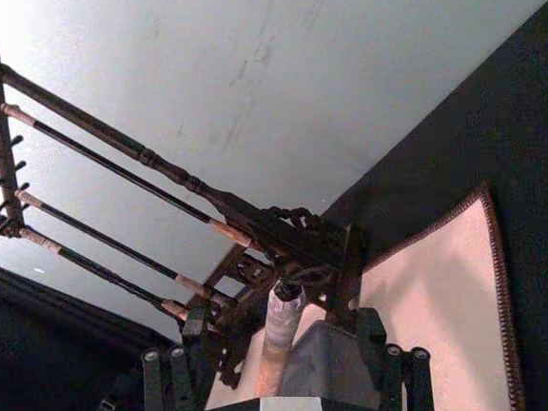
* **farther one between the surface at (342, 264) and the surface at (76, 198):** the surface at (76, 198)
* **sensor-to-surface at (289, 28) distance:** 0.35 metres
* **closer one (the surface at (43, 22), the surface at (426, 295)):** the surface at (426, 295)
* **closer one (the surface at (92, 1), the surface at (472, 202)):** the surface at (472, 202)
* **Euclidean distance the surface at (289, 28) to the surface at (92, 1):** 0.21 metres
